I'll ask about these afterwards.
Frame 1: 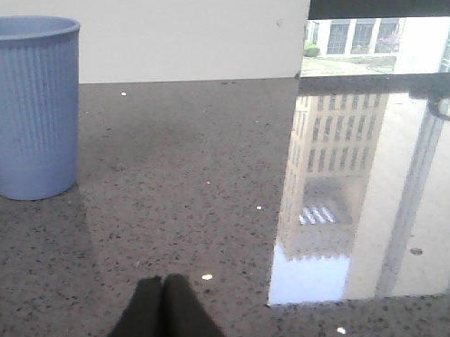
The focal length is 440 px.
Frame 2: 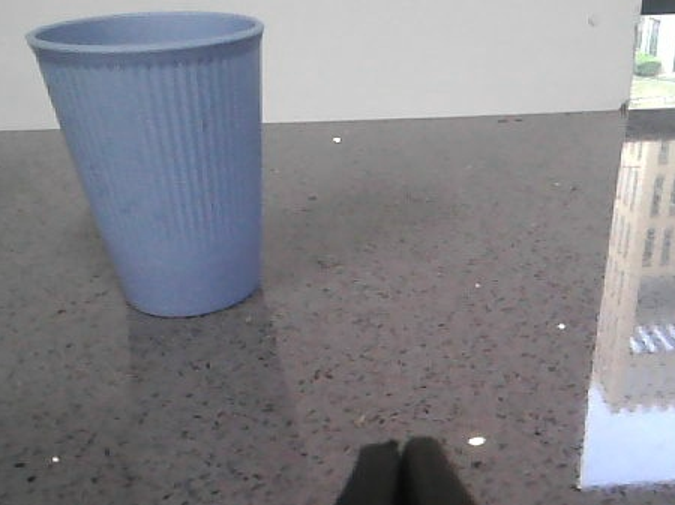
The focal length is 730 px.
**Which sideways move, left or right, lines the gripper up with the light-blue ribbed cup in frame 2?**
left

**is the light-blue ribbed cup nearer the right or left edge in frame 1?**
left

